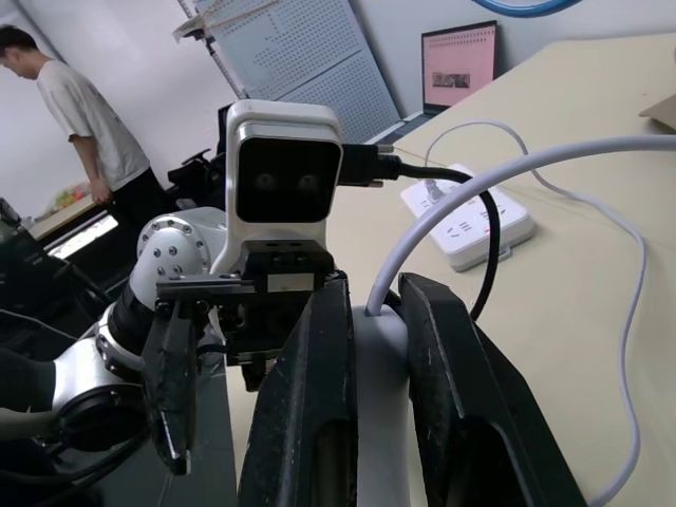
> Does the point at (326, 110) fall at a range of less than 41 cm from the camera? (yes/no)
yes
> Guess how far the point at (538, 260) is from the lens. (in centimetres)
about 37 cm
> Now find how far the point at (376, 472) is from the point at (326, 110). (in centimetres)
about 13 cm
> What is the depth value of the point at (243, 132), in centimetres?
about 15 cm
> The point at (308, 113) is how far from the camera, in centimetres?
about 16 cm
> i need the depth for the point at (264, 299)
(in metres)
about 0.17 m
